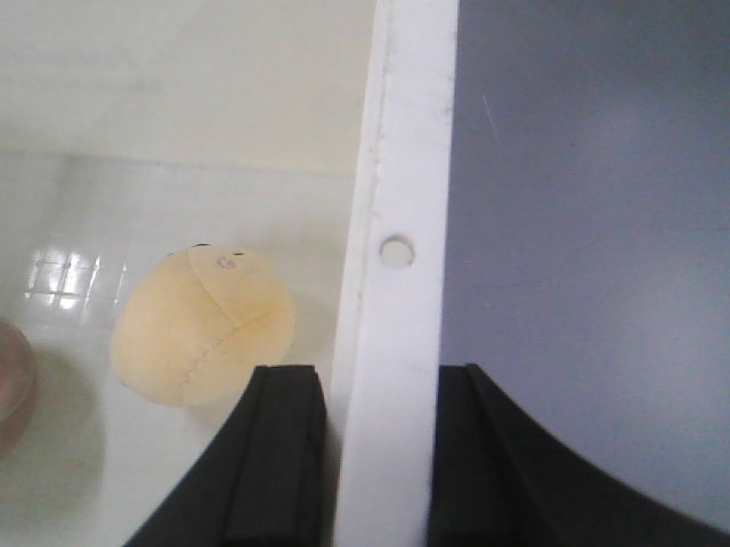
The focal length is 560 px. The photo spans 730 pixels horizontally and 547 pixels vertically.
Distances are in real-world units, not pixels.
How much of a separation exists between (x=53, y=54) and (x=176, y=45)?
0.068m

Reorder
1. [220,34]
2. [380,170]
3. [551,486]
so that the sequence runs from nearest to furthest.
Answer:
1. [551,486]
2. [380,170]
3. [220,34]

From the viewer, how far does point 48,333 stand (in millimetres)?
331

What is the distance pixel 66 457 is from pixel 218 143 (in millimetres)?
191

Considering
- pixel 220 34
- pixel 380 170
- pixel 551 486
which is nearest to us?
pixel 551 486

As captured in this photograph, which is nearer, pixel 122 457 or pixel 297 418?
pixel 297 418

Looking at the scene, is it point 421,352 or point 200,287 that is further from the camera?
point 200,287

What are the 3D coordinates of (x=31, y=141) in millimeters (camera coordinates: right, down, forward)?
(-220, -75, 377)

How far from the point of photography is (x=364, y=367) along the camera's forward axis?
88mm

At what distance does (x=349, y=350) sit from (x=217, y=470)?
0.086 ft

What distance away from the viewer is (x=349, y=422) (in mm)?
85

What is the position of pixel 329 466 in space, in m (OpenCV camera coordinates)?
(-0.006, 0.036, 0.097)

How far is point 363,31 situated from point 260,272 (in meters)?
0.119

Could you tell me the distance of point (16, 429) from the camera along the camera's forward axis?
12.54 inches

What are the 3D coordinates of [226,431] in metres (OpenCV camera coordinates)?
(-0.022, 0.029, 0.092)

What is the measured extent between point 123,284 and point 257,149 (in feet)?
0.359

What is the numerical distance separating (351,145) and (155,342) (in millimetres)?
155

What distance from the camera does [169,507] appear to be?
7.5 centimetres

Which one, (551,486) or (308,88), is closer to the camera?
(551,486)

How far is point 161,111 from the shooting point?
0.313 metres

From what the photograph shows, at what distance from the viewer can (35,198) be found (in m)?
0.377

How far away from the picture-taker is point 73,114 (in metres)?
0.336

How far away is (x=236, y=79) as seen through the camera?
27.0 centimetres
